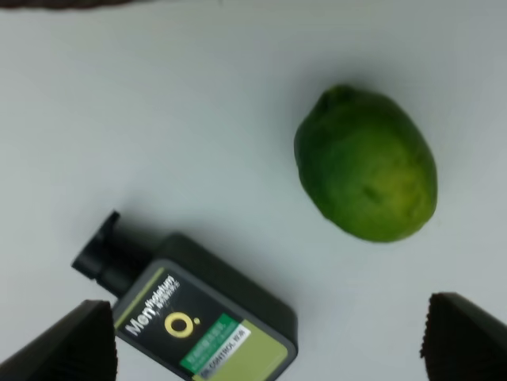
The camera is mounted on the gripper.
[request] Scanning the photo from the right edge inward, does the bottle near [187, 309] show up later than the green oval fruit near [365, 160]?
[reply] Yes
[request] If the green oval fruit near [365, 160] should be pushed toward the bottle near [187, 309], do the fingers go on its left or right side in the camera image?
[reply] Right
